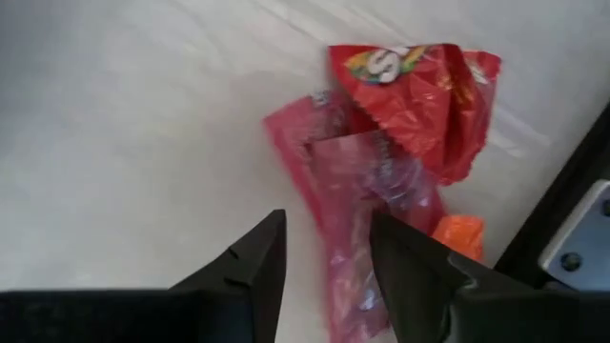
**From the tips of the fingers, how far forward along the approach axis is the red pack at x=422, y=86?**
About 0.026 metres.

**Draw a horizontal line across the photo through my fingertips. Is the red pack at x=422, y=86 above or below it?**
Above.

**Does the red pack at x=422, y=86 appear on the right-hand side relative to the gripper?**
Yes.

